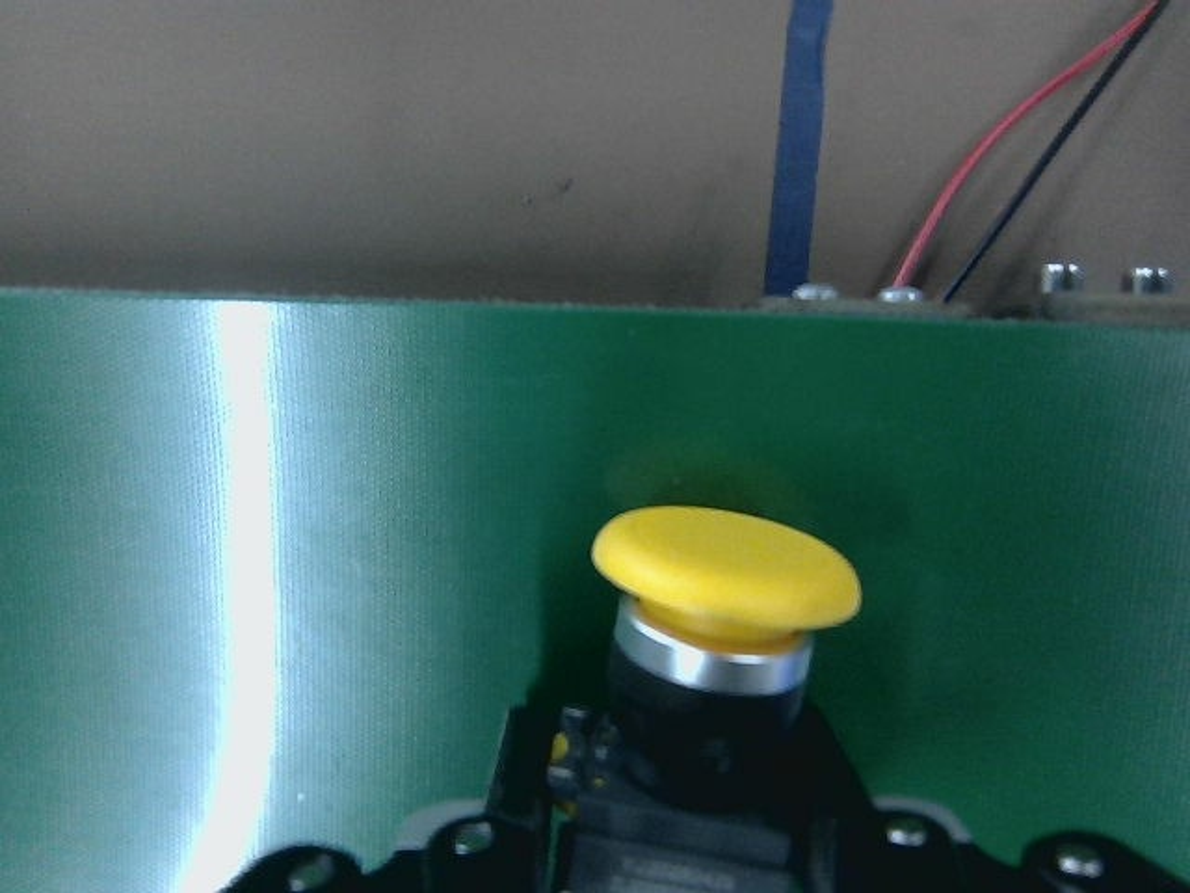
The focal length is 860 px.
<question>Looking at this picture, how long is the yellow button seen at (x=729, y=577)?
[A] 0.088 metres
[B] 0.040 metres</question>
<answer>[B] 0.040 metres</answer>
